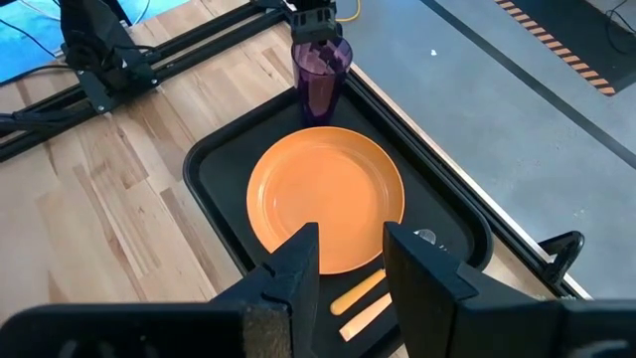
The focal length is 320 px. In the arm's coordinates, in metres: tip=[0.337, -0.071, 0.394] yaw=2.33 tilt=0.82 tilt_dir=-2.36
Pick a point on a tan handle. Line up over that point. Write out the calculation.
Tan handle: pixel (345, 301)
Spot straight below the gripper: (338, 314)
Offset right in the picture ≈ 0.009 m
Offset up in the picture ≈ 0.017 m
Picture right, in the arm's axes = (cos(yaw), sin(yaw)) = (cos(2.33), sin(2.33)) = (-0.688, 0.725)
Picture up, in the arm's axes = (-sin(yaw), cos(yaw)) = (-0.725, -0.688)
Move = offset right * picture right + offset up * picture up = 0.009 * (-0.688, 0.725) + 0.017 * (-0.725, -0.688) = (-0.019, -0.005) m
Goal = tip + move = (0.337, -0.071) + (-0.019, -0.005) = (0.318, -0.076) m
Distance to move = sqrt((-0.019)^2 + (-0.005)^2) = 0.01965 m
Lined up before moving (within 0.02 m)? 0.01965 < 0.02, so yes
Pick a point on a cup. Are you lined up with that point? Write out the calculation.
Cup: pixel (323, 58)
Spot straight below the gripper: (338, 314)
Offset right in the picture ≈ -0.019 m
Offset up in the picture ≈ 0.357 m
Picture right, in the arm's axes = (cos(yaw), sin(yaw)) = (cos(2.33), sin(2.33)) = (-0.688, 0.725)
Picture up, in the arm's axes = (-sin(yaw), cos(yaw)) = (-0.725, -0.688)
Move = offset right * picture right + offset up * picture up = -0.019 * (-0.688, 0.725) + 0.357 * (-0.725, -0.688) = (-0.246, -0.259) m
Goal = tip + move = (0.337, -0.071) + (-0.246, -0.259) = (0.091, -0.330) m
Distance to move = sqrt((-0.246)^2 + (-0.259)^2) = 0.357 m
Lined up (within 0.02 m)? 0.357 >= 0.02, so no
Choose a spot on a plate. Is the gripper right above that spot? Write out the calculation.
Plate: pixel (325, 180)
Spot straight below the gripper: (338, 314)
Offset right in the picture ≈ -0.019 m
Offset up in the picture ≈ 0.212 m
Picture right, in the arm's axes = (cos(yaw), sin(yaw)) = (cos(2.33), sin(2.33)) = (-0.688, 0.725)
Picture up, in the arm's axes = (-sin(yaw), cos(yaw)) = (-0.725, -0.688)
Move = offset right * picture right + offset up * picture up = -0.019 * (-0.688, 0.725) + 0.212 * (-0.725, -0.688) = (-0.141, -0.160) m
Goal = tip + move = (0.337, -0.071) + (-0.141, -0.160) = (0.196, -0.231) m
Distance to move = sqrt((-0.141)^2 + (-0.160)^2) = 0.213 m
Lined up (within 0.02 m)? 0.213 >= 0.02, so no
